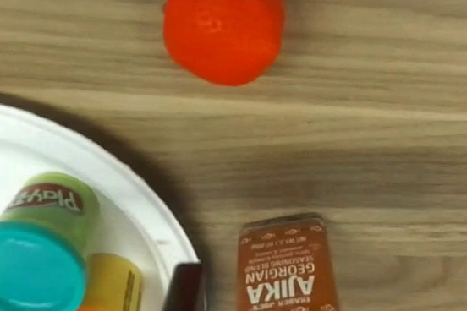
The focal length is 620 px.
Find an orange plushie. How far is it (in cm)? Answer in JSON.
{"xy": [224, 2], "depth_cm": 20.8}
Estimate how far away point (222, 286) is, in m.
0.33
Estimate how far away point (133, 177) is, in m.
0.27
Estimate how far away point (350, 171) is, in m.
0.29
